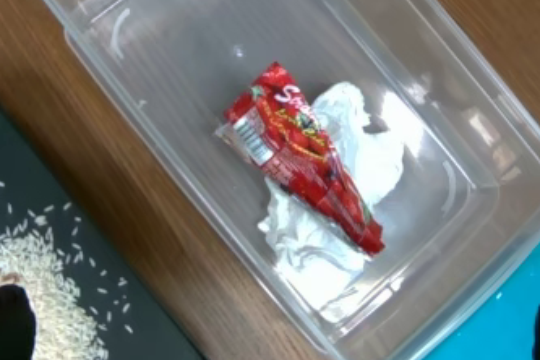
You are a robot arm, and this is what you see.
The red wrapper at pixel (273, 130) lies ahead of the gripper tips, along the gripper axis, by 232 millimetres.
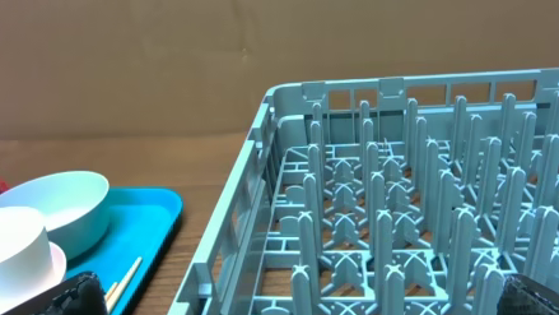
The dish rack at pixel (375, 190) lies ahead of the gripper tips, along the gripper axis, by 248 millimetres.
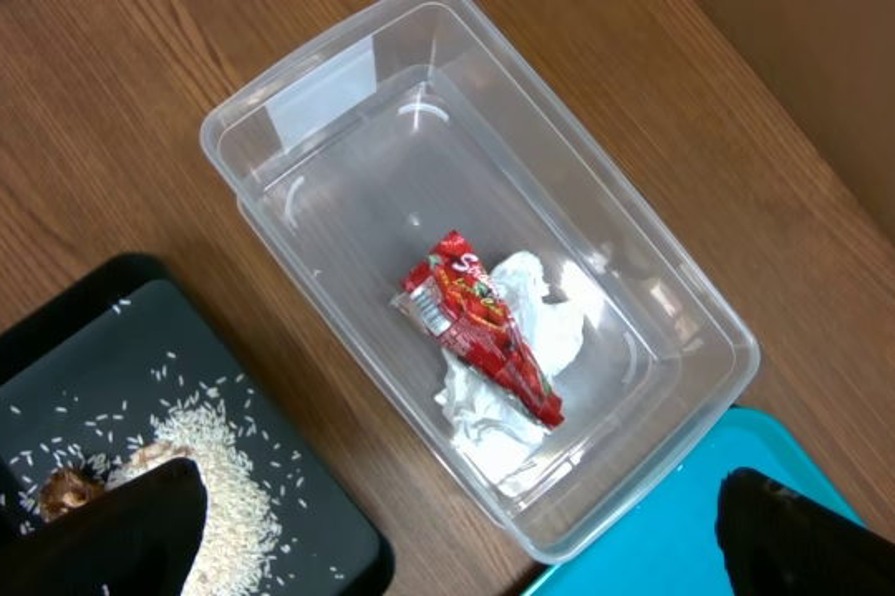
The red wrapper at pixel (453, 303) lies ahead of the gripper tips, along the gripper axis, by 231 millimetres.
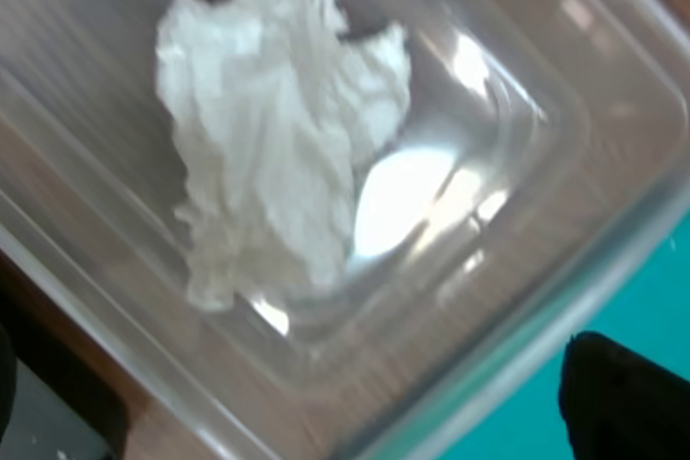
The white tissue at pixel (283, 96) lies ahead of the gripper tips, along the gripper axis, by 135 millimetres.
